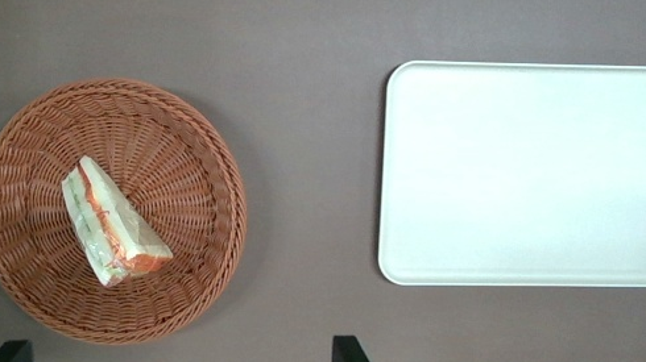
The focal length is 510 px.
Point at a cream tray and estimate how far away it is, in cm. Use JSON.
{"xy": [522, 175], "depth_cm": 60.7}
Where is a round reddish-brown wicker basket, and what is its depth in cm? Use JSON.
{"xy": [23, 259], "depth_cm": 58.0}
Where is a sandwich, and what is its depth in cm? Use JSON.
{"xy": [108, 225], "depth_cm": 50.6}
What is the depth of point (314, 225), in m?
0.61
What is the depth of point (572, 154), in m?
0.60
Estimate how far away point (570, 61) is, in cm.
59.2
